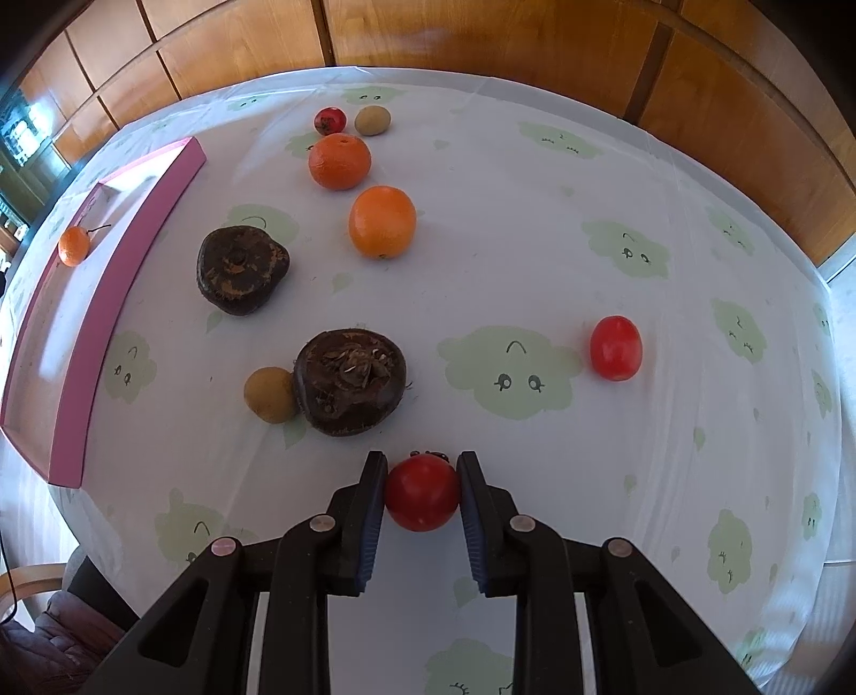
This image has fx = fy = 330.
Does the dark fruit @ (349, 372) measure wider than 20 millimeters across? Return a boolean.
True
Looking at this photo, what's the depth of the dark fruit @ (349, 372) (mm)?
122 millimeters.
What depth does the camera see the red tomato @ (423, 493) at (mm)?
103 millimeters.
